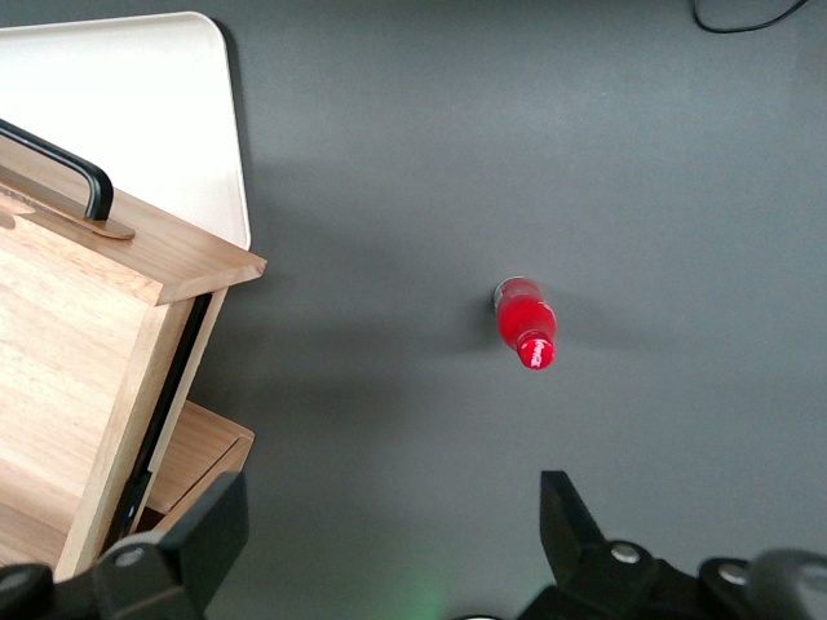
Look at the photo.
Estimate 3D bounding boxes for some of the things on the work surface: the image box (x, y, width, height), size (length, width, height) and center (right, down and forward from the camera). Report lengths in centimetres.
- red bottle: [494, 276, 63, 95]; [4.3, 4.2, 19.1]; [10.2, -0.1, 47.4] cm

